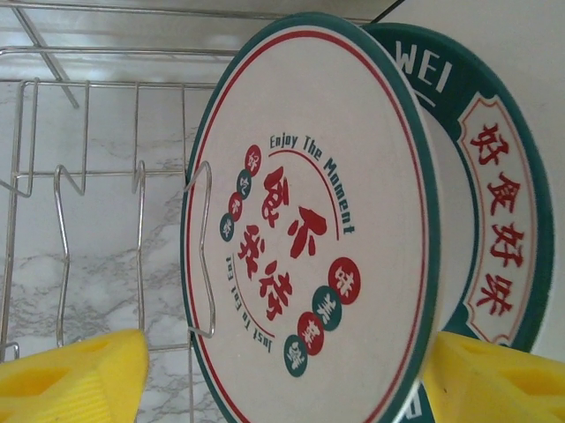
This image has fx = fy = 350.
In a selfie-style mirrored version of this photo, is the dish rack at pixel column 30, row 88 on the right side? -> yes
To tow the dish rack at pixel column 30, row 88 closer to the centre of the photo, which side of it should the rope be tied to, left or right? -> right
